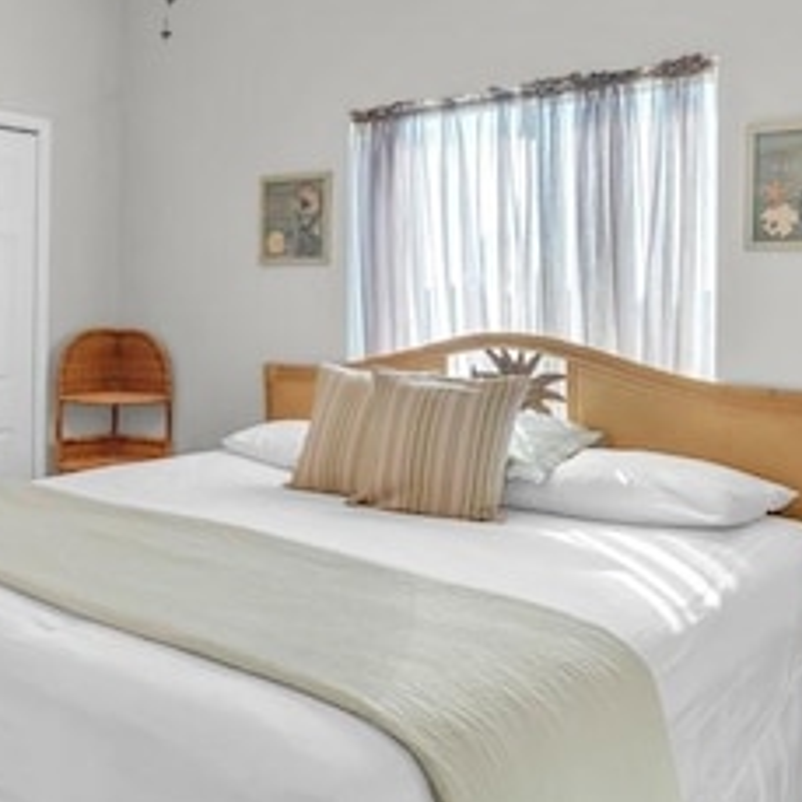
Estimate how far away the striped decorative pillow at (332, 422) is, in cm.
290.1
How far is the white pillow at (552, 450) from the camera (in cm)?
277.3
